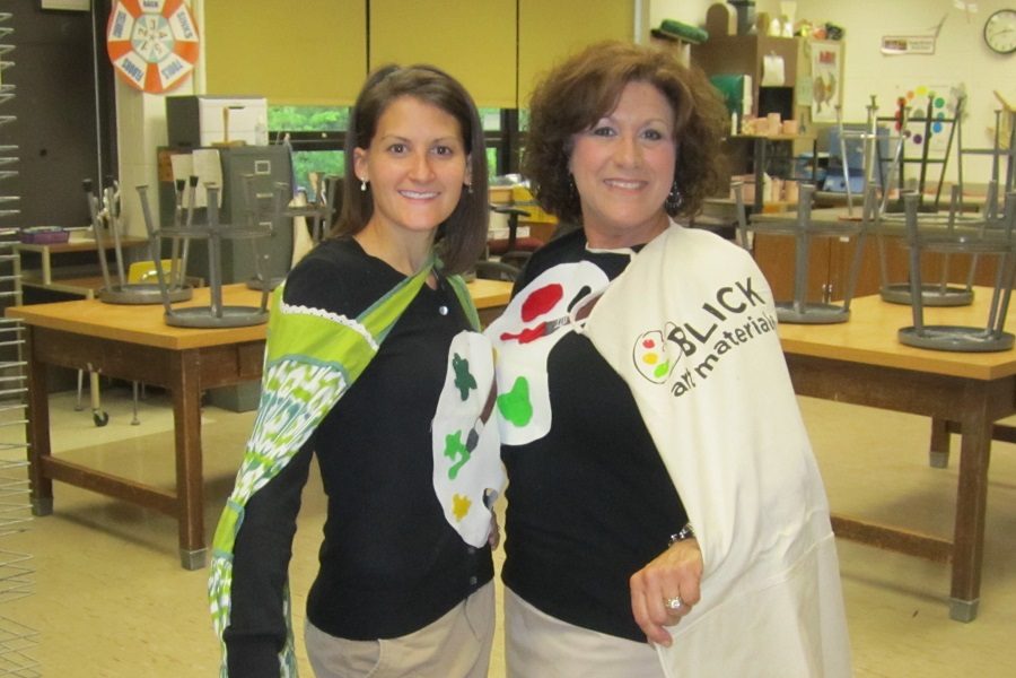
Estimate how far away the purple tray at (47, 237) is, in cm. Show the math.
Endpoints: (19, 235), (69, 235)
Physical size ≈ 22.4 cm
Size in the image = 69 − 19 = 50 px
Focal length ≈ 1250 px
Distance = focal length × physical size ÷ size in the image = 1250 × 22.4 ÷ 50 = 560.0 cm
